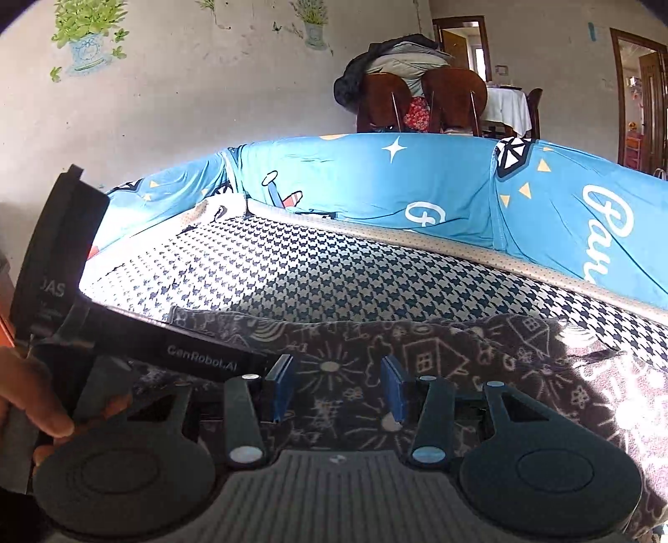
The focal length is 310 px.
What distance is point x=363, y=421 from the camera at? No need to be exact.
Around 8 inches.

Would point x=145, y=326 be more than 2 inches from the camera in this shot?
Yes

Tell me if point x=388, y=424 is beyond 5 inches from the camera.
Yes

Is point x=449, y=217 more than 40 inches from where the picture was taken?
No

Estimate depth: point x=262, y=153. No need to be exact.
29 inches, roughly.

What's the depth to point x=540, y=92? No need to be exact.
57 inches or so.

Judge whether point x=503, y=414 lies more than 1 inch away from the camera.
Yes

